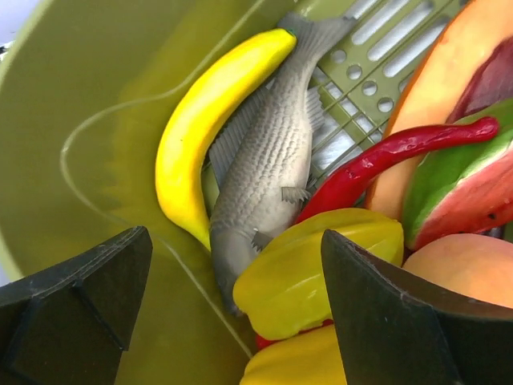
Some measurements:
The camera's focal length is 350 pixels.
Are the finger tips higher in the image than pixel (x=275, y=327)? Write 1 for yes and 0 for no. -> 1.
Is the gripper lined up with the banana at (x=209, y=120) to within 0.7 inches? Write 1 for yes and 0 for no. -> 0
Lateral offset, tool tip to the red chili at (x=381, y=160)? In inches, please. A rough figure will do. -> 3 inches to the right.
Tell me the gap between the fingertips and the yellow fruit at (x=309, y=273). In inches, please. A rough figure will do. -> 2 inches.
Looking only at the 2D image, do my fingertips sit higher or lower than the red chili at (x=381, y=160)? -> Lower.
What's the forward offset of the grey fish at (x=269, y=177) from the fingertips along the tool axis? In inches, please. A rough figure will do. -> 3 inches.
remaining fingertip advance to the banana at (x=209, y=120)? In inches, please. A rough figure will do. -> 4 inches.
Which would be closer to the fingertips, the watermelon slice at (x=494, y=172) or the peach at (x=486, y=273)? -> The peach.
